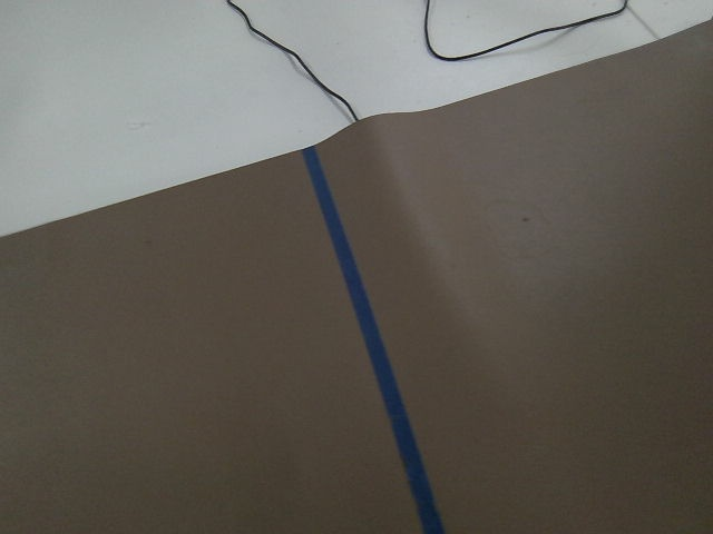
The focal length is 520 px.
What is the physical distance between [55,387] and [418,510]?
0.226 m

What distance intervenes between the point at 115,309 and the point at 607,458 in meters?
0.304

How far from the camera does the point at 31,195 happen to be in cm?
52.2

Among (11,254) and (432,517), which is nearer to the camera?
(432,517)

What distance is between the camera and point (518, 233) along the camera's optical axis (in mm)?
338

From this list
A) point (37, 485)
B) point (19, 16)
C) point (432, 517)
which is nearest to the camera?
point (432, 517)

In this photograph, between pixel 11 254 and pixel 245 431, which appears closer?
pixel 245 431

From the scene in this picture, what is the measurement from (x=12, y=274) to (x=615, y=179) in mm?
419

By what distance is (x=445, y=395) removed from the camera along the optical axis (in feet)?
0.956

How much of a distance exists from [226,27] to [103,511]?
21.80 inches

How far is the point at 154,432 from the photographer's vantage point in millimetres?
296

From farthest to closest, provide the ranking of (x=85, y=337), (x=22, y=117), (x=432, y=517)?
(x=22, y=117), (x=85, y=337), (x=432, y=517)

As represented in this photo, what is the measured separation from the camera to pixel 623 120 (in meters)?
0.376

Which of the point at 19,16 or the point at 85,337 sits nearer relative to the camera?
the point at 85,337

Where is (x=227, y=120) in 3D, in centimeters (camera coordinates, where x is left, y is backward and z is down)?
(13.7, -55.2, -15.9)

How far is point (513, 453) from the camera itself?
10.79 inches

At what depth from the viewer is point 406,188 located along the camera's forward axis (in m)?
0.362

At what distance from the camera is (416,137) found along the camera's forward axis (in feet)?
1.257

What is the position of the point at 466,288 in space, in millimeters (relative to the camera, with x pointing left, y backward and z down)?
(-68, -322, 12)

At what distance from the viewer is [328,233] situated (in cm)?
35.1

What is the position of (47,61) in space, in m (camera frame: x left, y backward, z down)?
(0.375, -0.625, -0.253)

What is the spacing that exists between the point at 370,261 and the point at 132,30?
51.1 cm

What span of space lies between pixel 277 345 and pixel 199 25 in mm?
496
